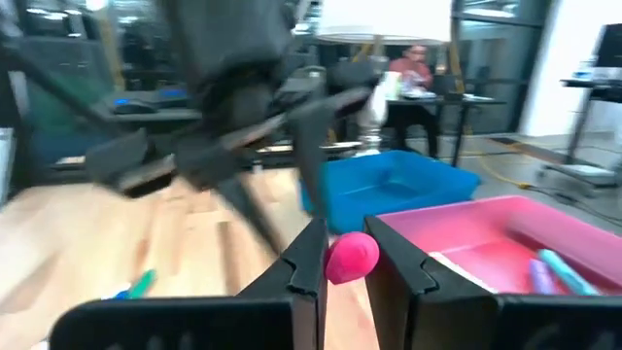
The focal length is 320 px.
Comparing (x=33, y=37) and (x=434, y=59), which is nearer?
(x=33, y=37)

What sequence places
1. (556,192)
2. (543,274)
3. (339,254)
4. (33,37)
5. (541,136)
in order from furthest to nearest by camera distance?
1. (541,136)
2. (556,192)
3. (33,37)
4. (543,274)
5. (339,254)

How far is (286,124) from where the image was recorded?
0.203 m

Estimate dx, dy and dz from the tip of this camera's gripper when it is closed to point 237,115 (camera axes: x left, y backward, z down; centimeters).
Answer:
(5.9, -8.0, -5.4)

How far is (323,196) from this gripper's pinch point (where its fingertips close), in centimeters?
9.4

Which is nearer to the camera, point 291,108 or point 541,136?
point 291,108

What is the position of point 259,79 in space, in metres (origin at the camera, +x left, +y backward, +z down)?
(0.034, -0.183, -0.055)

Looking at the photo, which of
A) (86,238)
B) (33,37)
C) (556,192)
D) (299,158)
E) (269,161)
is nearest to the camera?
(299,158)

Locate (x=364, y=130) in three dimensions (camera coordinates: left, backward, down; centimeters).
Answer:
(-10.1, -67.6, -9.2)

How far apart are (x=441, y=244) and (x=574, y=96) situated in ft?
16.612

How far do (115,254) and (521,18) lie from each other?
4.937 m

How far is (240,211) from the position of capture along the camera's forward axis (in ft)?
0.623

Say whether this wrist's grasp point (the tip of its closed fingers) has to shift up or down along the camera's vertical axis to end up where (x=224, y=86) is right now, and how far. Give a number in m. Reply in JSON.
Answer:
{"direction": "up", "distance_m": 0.067}

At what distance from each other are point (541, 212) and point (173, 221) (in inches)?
20.47

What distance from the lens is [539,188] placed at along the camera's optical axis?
2.846 metres

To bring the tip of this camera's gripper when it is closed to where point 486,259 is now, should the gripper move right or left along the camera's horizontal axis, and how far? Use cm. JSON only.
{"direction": "right", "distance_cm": 20.9}

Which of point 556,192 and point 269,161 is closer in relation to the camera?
point 269,161

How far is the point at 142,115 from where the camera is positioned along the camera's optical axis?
0.898 meters

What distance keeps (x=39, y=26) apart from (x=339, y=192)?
3065 mm

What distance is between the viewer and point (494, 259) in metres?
0.409

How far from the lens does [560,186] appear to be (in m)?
2.911

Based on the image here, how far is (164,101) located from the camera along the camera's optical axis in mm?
1012

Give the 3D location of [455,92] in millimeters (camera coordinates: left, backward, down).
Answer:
(-1204, -2755, -711)

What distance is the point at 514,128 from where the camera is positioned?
4442 mm

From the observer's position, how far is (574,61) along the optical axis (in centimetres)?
398.9

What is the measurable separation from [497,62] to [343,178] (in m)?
4.318

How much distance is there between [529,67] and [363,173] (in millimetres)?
4671
